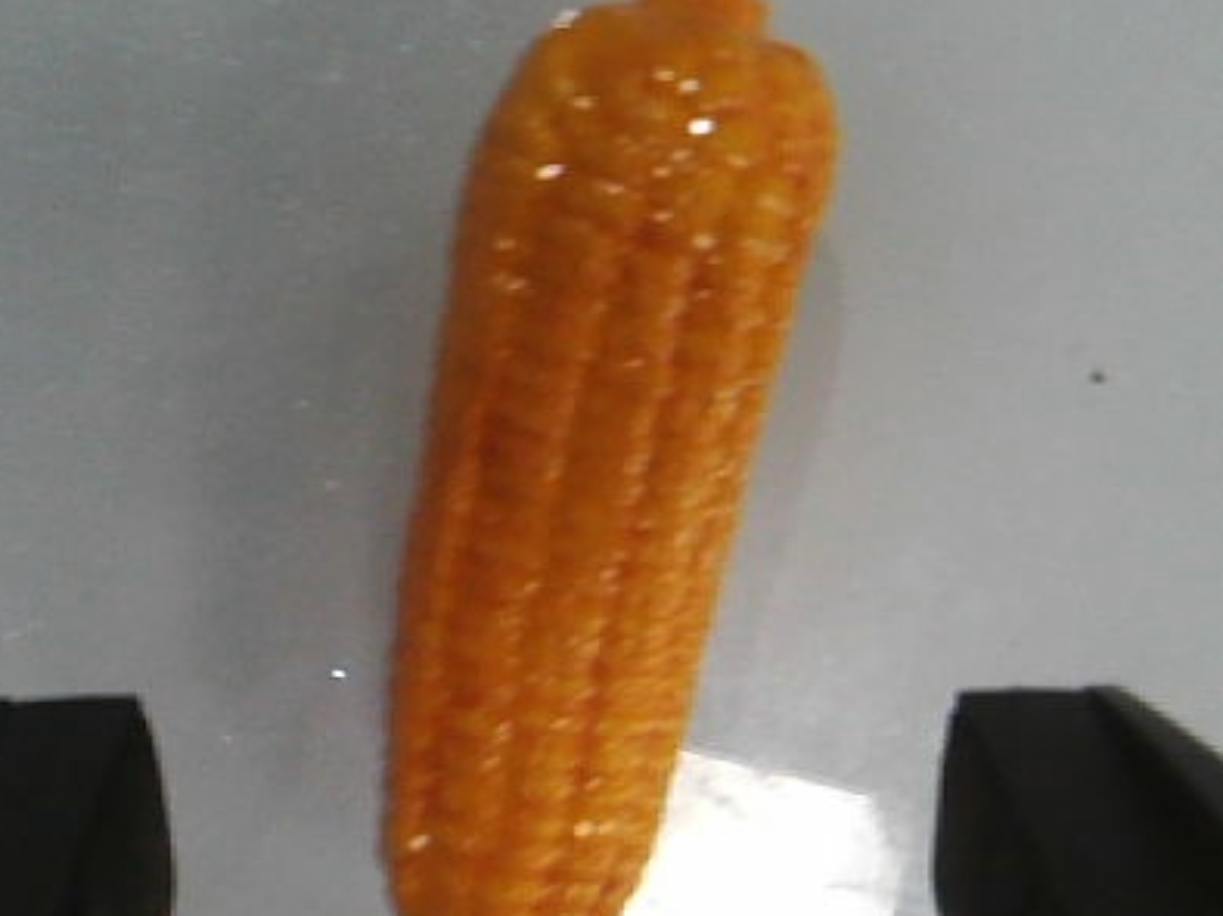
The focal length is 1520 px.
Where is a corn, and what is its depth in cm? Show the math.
Location: (644, 197)
Edge pixels: (425, 458), (728, 539)
Size in the image = sqrt((728 - 425)**2 + (539 - 458)**2) = 314 px
True size ~ 3.9 cm
Distance from the camera = focal length * true size / size in the image = 1520 * 3.9 / 314 = 18.9 cm
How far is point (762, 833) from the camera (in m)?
0.23
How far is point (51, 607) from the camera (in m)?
0.23
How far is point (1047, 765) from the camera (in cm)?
10.1
